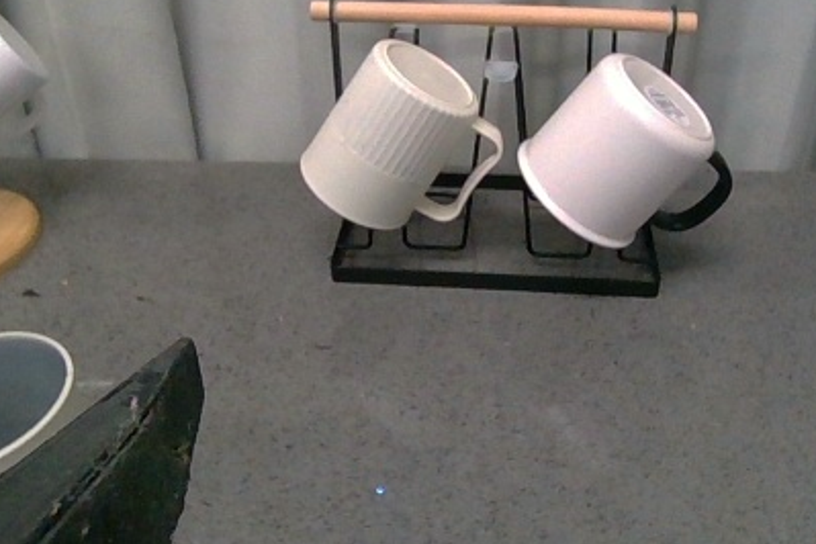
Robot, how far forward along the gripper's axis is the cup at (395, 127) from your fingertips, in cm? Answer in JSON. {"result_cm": 35.6}
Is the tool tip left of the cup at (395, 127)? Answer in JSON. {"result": false}
